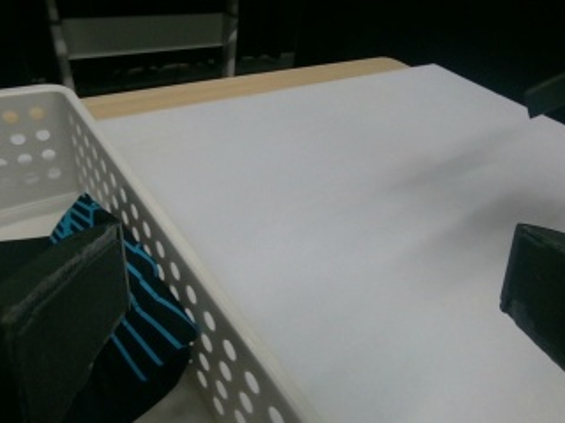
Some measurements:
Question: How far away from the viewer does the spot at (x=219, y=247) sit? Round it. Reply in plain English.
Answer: The spot at (x=219, y=247) sits 0.28 metres from the camera.

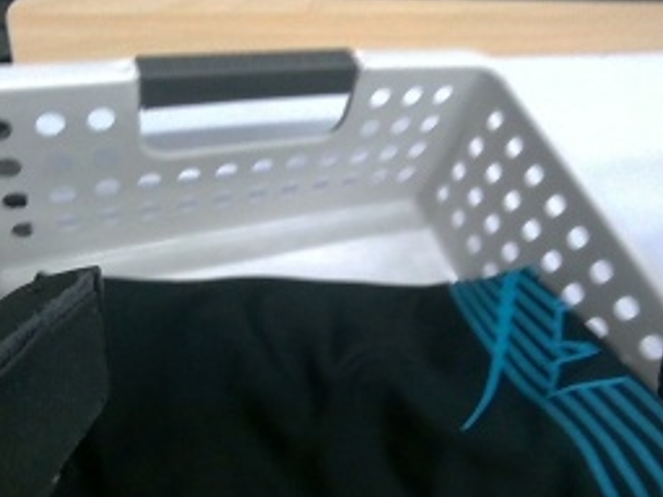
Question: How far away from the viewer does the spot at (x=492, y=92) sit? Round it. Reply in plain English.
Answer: The spot at (x=492, y=92) sits 0.23 metres from the camera.

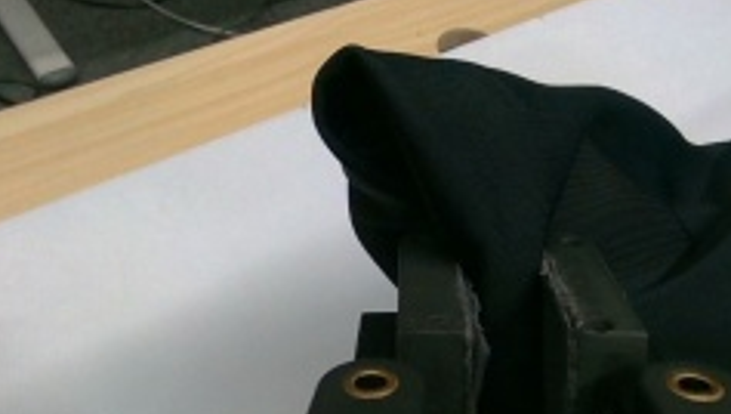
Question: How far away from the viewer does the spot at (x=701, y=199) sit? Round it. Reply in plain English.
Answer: The spot at (x=701, y=199) sits 0.15 metres from the camera.

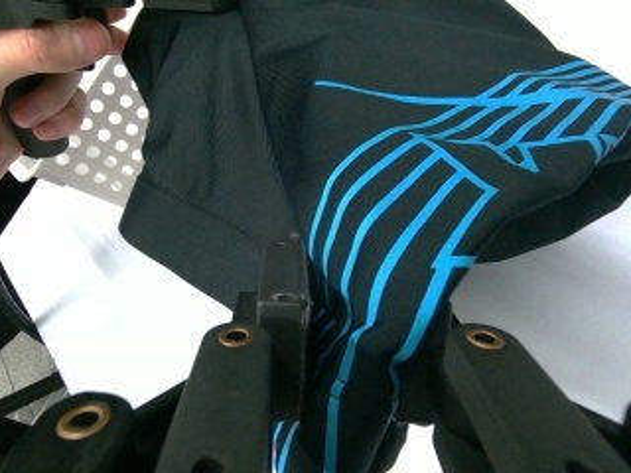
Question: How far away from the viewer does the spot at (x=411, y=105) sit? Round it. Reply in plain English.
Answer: The spot at (x=411, y=105) sits 0.13 metres from the camera.

